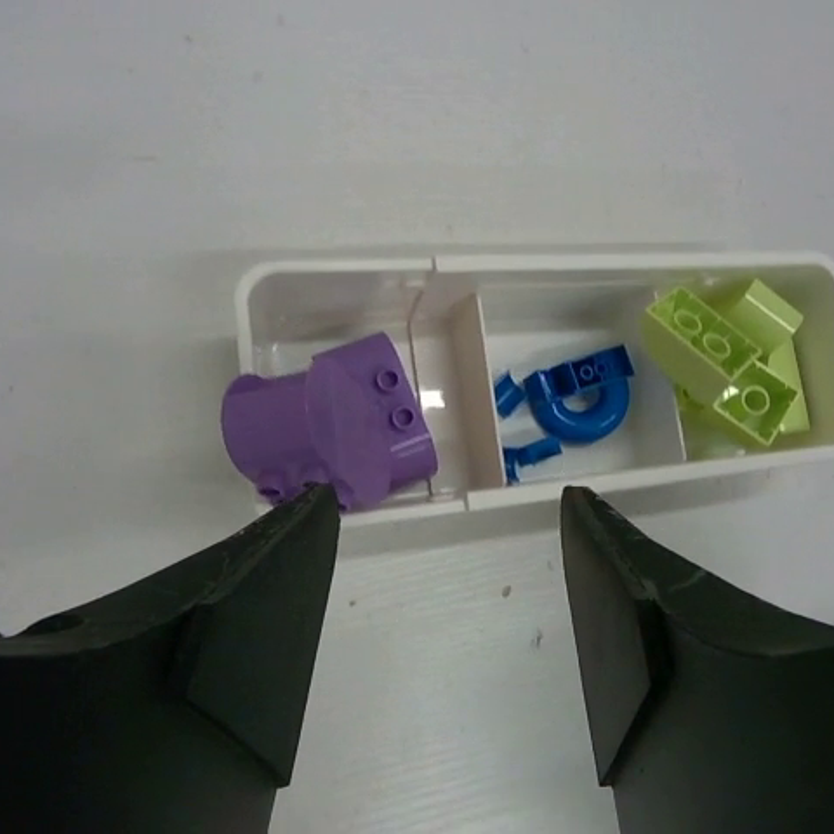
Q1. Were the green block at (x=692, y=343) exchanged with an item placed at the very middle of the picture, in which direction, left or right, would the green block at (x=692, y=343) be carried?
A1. Left.

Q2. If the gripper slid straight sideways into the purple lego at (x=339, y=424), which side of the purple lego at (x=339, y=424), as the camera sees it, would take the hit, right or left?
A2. Right.

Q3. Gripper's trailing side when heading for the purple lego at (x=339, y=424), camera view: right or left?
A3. Right.

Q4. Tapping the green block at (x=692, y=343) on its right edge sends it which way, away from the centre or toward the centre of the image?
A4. Toward the centre.

